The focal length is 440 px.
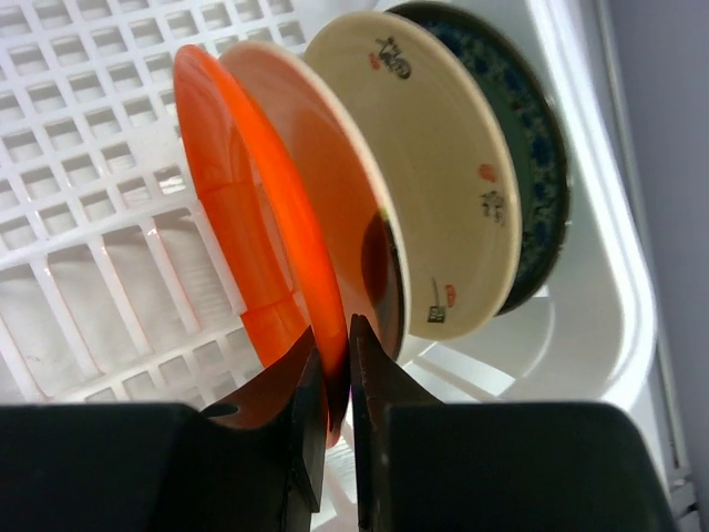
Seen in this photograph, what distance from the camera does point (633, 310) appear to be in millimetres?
179

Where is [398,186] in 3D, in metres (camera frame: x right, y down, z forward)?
(0.020, -0.040, 0.211)

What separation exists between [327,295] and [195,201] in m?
0.172

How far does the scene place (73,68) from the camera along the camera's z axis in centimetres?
23.3

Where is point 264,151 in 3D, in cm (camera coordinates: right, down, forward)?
(-2.5, -3.1, 11.6)

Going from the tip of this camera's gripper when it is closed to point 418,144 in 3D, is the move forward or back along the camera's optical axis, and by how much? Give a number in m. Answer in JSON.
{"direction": "forward", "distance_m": 0.038}

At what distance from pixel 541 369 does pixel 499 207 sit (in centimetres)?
9.0

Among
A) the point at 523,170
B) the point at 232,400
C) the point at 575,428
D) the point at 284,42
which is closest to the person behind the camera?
the point at 575,428

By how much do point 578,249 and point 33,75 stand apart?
0.929 feet

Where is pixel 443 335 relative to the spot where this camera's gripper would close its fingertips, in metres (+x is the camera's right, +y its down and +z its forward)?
(0.047, 0.013, 0.064)

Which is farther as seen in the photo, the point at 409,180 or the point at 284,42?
the point at 284,42

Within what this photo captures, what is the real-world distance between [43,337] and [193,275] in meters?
0.082

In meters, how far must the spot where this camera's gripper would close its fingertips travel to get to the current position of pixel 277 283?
0.077

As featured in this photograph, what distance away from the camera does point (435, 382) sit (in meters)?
0.241

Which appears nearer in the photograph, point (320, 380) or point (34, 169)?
point (320, 380)

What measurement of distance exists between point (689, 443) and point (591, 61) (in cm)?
36.5

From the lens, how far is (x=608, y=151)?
0.173 metres

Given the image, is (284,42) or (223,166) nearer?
(223,166)

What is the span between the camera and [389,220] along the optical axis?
0.434 ft

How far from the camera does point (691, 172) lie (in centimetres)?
35.5

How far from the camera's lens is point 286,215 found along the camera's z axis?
0.113 metres

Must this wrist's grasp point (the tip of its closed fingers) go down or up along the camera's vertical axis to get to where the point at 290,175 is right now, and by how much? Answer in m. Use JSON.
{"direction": "up", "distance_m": 0.044}

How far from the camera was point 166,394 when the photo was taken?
0.820 ft

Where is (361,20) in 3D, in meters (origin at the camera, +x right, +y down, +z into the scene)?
(0.002, -0.099, 0.173)

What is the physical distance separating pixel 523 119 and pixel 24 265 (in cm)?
25.3

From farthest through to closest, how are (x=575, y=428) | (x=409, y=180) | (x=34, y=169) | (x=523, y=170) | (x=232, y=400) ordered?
(x=34, y=169)
(x=409, y=180)
(x=523, y=170)
(x=232, y=400)
(x=575, y=428)

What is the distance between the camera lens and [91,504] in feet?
0.097
